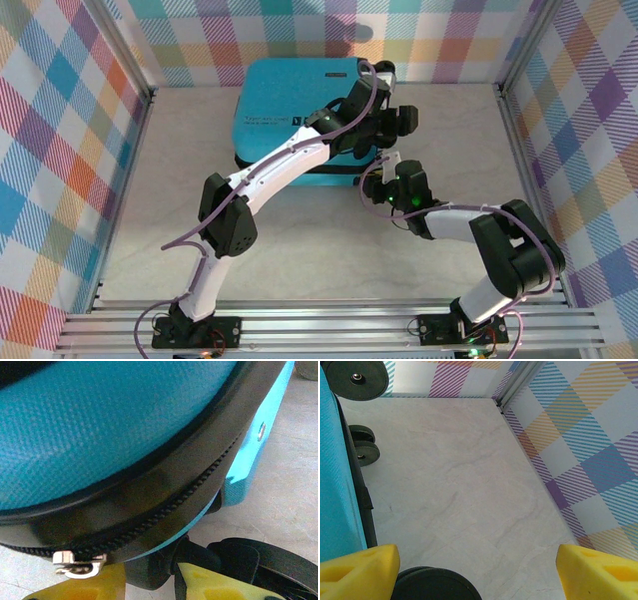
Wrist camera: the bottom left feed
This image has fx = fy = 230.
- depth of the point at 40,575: 18.4 centimeters.
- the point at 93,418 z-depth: 4.5 centimeters.
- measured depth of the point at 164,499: 5.6 centimeters.
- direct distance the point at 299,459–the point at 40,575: 24.0 centimeters.
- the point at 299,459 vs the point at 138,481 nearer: The point at 138,481.
